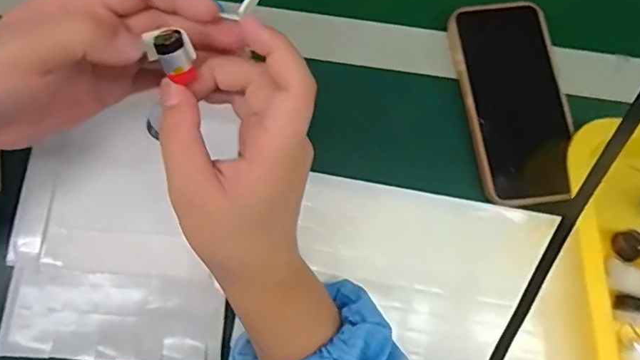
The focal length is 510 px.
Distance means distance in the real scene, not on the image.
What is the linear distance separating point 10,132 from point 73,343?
163 millimetres

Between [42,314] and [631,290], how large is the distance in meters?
0.409

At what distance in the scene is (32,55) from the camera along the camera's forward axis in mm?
220

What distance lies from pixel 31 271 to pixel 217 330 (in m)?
0.141

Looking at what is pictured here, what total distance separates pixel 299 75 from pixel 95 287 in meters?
0.238

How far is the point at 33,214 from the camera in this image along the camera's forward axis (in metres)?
0.359

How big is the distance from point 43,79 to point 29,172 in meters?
0.156

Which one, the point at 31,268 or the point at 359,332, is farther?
the point at 31,268

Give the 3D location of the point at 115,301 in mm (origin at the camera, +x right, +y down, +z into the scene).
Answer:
(-150, 87, 368)

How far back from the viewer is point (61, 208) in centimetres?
36.5

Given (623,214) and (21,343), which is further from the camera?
(623,214)

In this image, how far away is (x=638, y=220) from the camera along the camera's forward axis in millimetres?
398

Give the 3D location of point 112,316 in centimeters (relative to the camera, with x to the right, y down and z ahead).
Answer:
(-15.0, 9.7, 36.2)

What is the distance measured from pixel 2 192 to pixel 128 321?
133 millimetres

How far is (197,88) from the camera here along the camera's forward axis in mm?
274

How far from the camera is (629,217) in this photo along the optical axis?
393 millimetres

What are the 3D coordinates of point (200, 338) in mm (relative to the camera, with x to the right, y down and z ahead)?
(-85, 109, 357)

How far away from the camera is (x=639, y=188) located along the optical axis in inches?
15.70

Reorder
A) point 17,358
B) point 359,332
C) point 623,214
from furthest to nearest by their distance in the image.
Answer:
1. point 623,214
2. point 17,358
3. point 359,332

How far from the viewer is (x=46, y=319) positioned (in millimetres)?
352

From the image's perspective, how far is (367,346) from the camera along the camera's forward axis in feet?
0.970

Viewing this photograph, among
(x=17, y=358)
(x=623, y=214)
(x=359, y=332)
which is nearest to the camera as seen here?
(x=359, y=332)
